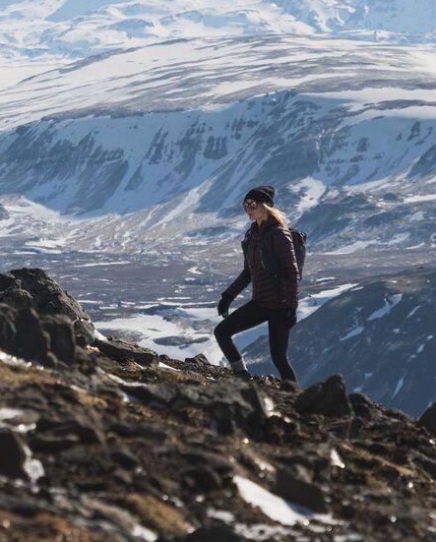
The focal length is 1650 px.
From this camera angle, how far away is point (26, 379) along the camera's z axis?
1776 centimetres

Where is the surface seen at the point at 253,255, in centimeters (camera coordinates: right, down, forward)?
(49, -22, 2294)

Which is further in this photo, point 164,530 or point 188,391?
point 188,391

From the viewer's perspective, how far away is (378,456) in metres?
18.3

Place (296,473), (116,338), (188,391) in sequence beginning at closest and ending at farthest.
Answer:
1. (296,473)
2. (188,391)
3. (116,338)

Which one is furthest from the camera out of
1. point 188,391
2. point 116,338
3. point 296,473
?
point 116,338

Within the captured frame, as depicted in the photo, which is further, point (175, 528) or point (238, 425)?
point (238, 425)

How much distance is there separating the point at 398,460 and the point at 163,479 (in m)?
4.97

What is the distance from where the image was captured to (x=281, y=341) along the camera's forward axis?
23306 millimetres

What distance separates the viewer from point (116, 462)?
1440 centimetres

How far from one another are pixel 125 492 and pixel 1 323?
621cm

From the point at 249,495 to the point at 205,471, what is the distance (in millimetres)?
444

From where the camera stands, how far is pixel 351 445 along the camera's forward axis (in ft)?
61.1

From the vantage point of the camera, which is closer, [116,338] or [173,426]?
[173,426]

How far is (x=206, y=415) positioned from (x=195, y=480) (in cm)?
340

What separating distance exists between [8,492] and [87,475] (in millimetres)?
1099

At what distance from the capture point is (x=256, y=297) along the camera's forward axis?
75.2 ft

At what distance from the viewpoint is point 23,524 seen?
39.4 feet

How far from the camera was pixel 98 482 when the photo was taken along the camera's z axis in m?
13.7

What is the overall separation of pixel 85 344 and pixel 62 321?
12.2 feet

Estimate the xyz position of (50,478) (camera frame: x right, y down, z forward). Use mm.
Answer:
(-1374, 1705, 13614)

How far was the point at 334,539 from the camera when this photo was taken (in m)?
13.7

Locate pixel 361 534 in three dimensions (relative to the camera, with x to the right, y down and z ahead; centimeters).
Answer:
(122, 224, 1405)
